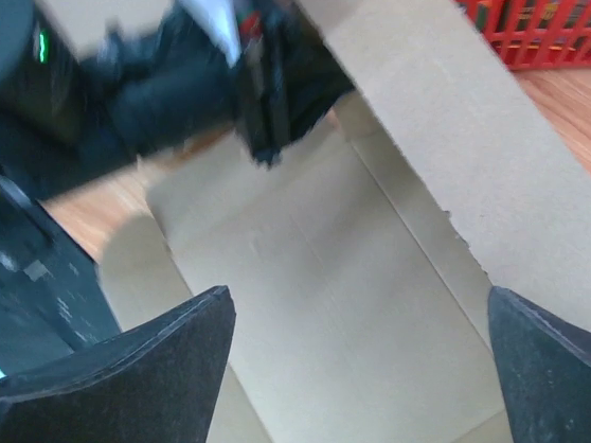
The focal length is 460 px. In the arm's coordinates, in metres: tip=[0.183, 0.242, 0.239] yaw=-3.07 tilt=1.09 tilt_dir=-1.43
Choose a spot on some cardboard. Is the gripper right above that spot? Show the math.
Cardboard: pixel (360, 420)
Where the gripper would land: (393, 323)
Error right in the image ≈ -0.027 m
Error up in the image ≈ -0.074 m
Image right, in the arm's axes = (cos(yaw), sin(yaw)) = (cos(-3.07), sin(-3.07)) = (-0.997, -0.072)
Image up, in the arm's axes = (-sin(yaw), cos(yaw)) = (0.072, -0.997)
Move = error right × image right + error up × image up = -0.027 × (-0.997, -0.072) + (-0.074) × (0.072, -0.997) = (0.022, 0.076) m
Goal = tip + move = (0.183, 0.242) + (0.022, 0.076) = (0.205, 0.318) m
Distance to move = √(0.022² + 0.076²) = 0.079 m
Lined up (within 0.02 m)? 0.079 ≥ 0.02, so no
